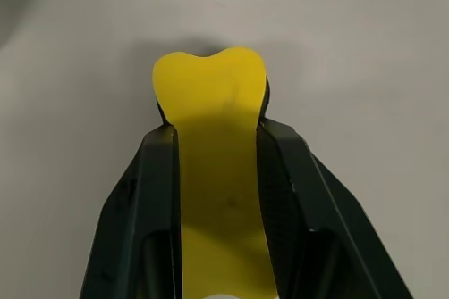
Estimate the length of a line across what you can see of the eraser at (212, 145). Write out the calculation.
Actual span ≈ 6.1 cm
Opposite edges: (209, 55), (219, 295)
Span in pixels = sqrt((219 - 209)^2 + (295 - 55)^2) = 240 px
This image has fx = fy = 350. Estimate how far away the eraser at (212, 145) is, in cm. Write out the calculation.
Distance = focal length * actual span / span in pixels = 350 * 6.1 / 240 = 8.9 cm
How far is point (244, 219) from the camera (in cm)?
9.0
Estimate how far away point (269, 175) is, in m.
0.079
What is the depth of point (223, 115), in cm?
9.1
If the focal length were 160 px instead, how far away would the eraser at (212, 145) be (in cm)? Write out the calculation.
Distance = focal length * actual span / span in pixels = 160 * 6.1 / 240 = 4.1 cm
